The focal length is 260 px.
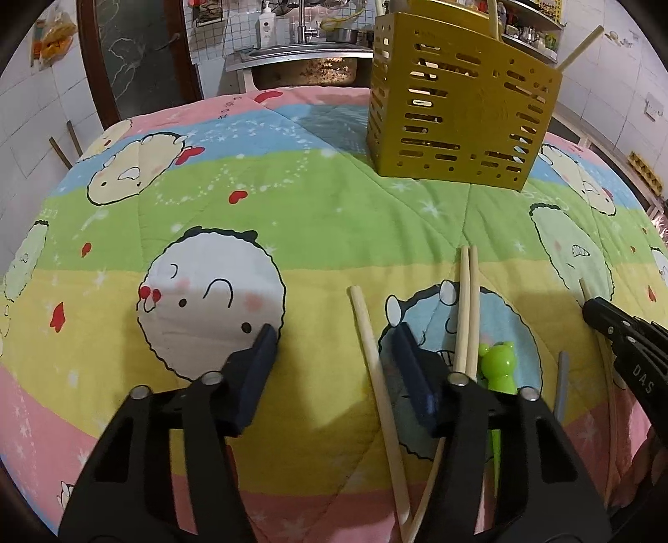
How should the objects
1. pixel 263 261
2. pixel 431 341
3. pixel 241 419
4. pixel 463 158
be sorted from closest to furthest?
pixel 241 419 → pixel 431 341 → pixel 263 261 → pixel 463 158

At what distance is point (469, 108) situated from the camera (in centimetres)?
14.2

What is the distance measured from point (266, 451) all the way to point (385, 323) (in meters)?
0.082

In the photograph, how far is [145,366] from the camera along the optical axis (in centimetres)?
10.1

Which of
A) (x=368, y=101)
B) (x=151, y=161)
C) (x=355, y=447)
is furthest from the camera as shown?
(x=368, y=101)

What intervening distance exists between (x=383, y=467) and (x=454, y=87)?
22.0cm

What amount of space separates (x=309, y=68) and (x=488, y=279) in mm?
1006

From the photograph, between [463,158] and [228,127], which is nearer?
[463,158]

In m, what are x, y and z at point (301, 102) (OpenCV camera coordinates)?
(-0.041, -0.203, 0.272)

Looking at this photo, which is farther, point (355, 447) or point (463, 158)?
point (463, 158)

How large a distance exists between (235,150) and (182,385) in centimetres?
19.9

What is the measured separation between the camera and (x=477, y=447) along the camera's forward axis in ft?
0.148

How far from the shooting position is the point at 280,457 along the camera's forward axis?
8.4cm

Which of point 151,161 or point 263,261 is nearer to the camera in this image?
point 263,261

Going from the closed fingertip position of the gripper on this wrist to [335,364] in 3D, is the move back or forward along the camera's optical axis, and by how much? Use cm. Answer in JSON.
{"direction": "back", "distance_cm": 2.0}

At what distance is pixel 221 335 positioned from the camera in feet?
0.380

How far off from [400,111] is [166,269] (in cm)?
18.5

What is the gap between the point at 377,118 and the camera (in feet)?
0.597

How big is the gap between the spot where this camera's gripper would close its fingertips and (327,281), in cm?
2.7

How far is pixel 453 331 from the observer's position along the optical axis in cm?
11.8

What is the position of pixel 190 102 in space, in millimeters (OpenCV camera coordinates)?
(-796, -906, 1056)

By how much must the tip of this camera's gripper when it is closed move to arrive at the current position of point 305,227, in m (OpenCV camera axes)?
(-0.017, -0.058, 0.026)

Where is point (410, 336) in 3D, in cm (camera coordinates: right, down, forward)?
(3.2, 2.9, 10.2)

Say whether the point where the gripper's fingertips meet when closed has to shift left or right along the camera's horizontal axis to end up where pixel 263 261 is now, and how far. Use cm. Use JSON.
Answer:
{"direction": "left", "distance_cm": 3.9}

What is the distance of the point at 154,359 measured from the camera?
104 millimetres

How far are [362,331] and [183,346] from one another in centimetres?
9.1

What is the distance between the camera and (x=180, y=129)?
254mm
